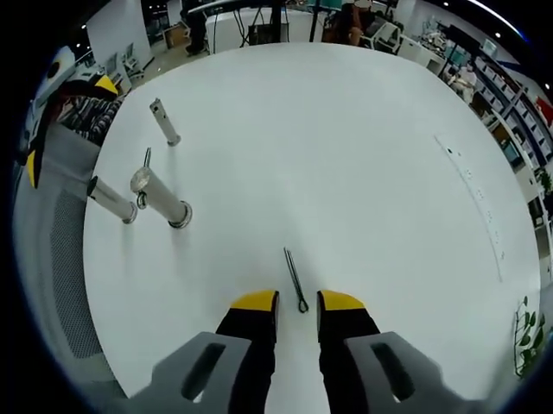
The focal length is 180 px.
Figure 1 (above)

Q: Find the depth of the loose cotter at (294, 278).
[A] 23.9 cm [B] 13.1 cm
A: B
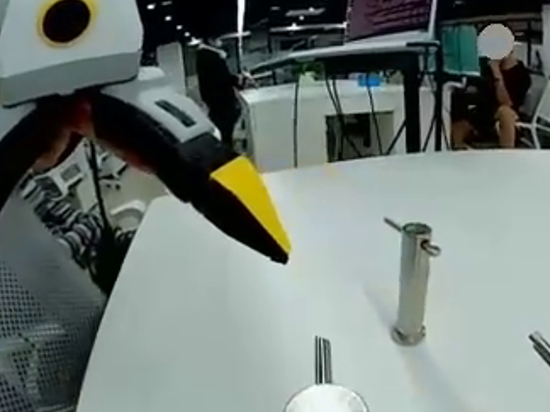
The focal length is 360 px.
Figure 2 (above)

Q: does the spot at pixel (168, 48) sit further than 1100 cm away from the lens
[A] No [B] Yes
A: A
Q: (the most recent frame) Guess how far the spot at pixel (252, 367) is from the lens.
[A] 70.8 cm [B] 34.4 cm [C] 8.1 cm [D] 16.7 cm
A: D
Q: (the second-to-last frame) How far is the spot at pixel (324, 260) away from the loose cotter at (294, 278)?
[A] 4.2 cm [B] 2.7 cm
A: B
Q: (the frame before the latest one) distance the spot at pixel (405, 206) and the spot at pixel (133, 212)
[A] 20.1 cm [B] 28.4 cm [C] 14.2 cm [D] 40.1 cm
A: B
